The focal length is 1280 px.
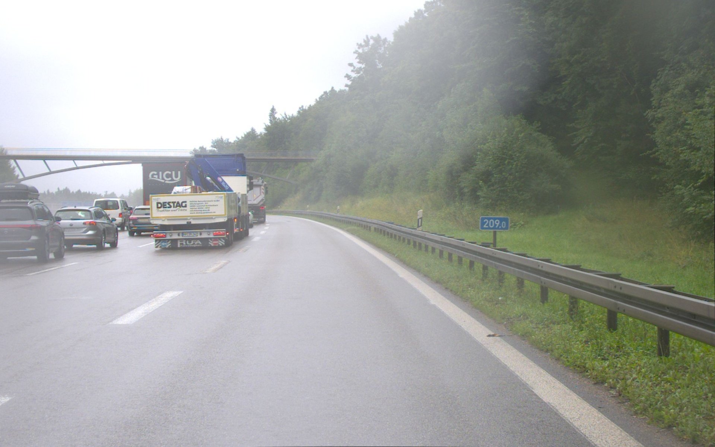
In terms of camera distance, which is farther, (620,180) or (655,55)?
(620,180)

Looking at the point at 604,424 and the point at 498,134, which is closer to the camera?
the point at 604,424

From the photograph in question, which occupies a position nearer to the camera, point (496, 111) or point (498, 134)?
point (498, 134)

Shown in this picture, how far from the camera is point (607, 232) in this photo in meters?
47.0

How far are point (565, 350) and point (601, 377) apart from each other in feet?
5.93

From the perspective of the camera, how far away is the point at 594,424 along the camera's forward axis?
878 centimetres

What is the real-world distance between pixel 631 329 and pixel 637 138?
4675cm

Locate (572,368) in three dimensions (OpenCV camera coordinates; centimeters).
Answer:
(198, 135, 1162)

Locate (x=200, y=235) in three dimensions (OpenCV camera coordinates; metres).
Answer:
(-5.15, 0.56, 42.53)

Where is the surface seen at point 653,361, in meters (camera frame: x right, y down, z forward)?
(2.60, 1.23, 11.12)

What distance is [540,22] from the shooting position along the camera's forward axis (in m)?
73.5

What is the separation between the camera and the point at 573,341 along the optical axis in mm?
12383

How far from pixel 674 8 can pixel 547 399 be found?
4176 cm

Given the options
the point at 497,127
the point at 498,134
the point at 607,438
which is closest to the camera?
the point at 607,438

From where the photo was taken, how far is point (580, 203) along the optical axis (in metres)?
58.2

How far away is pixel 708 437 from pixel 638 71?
4884cm

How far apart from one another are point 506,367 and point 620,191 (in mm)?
50518

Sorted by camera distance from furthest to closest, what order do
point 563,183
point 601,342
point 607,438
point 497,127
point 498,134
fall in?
point 497,127 → point 498,134 → point 563,183 → point 601,342 → point 607,438

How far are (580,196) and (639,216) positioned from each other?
337 inches

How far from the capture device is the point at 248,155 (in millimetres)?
59068

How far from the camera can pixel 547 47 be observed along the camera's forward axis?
78.9 metres

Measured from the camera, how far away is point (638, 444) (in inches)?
317

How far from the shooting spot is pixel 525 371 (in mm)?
11381
